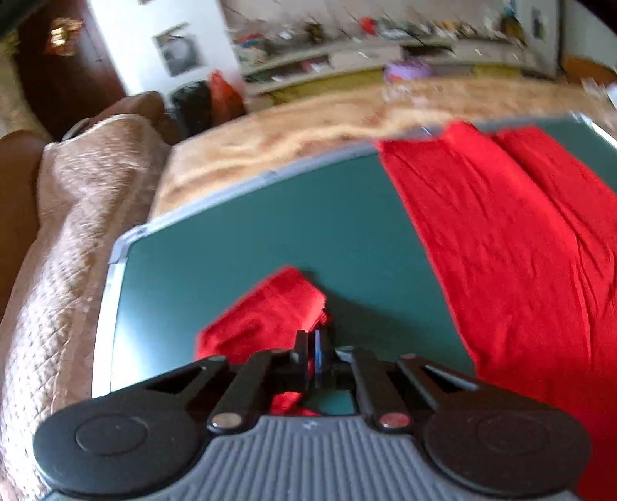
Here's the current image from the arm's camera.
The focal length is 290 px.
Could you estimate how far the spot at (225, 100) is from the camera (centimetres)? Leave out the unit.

151.1

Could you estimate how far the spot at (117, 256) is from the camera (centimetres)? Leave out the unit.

31.1

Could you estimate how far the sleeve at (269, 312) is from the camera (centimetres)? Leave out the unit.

20.2

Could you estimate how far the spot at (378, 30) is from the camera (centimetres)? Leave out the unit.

143.6

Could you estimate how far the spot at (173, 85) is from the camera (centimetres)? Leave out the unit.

150.1

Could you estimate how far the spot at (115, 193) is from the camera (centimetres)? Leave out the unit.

70.6

